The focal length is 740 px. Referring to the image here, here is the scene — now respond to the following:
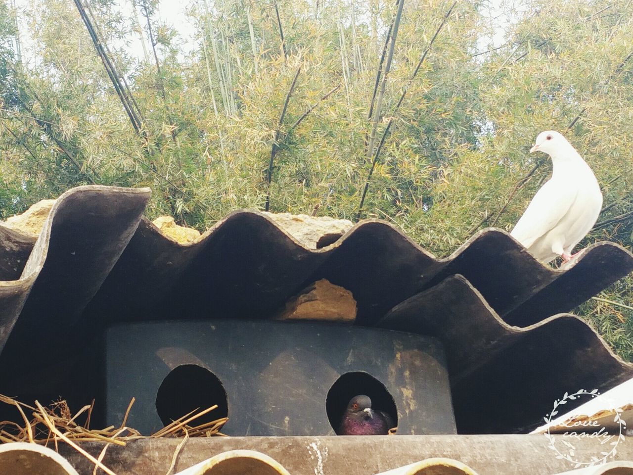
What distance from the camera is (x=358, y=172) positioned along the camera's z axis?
408cm

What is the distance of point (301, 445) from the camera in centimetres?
182

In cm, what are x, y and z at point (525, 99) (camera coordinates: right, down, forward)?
(126, -83, 443)

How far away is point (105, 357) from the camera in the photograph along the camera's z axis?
2.16 meters

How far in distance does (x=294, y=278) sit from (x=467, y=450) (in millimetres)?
691

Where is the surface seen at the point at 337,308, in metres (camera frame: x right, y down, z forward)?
(0.07, 0.23, 2.37)

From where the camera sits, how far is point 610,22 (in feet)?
19.9

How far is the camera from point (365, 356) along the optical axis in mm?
2426

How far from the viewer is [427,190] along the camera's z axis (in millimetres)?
4516

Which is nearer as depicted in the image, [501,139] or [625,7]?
[501,139]

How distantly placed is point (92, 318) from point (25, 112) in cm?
225

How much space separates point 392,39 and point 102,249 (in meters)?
1.95

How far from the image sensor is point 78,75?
15.6 feet

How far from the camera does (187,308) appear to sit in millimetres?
2328

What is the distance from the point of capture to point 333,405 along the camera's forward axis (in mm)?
3482

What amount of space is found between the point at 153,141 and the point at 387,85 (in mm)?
1359

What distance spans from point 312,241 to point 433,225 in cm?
172

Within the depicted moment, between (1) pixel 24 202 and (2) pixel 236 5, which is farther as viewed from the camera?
(2) pixel 236 5

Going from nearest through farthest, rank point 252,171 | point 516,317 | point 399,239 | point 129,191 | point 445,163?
point 129,191 < point 399,239 < point 516,317 < point 252,171 < point 445,163

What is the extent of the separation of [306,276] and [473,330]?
24.9 inches

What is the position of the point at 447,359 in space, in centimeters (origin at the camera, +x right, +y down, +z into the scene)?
(47, 44, 264)

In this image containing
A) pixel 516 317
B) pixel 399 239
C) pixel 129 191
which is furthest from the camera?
pixel 516 317

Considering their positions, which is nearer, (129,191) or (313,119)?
(129,191)
